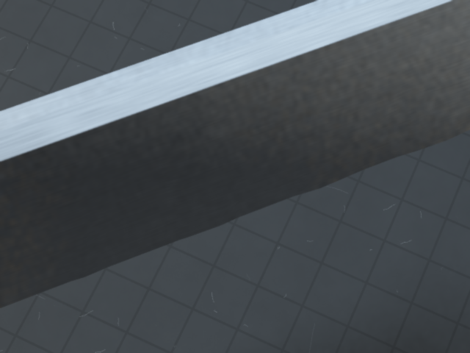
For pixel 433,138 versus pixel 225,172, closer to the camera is pixel 225,172.
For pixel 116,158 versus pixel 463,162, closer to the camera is pixel 116,158.
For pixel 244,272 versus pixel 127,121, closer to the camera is pixel 127,121.
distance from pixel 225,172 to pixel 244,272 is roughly 0.277 m
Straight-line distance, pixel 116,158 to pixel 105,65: 0.386 m.
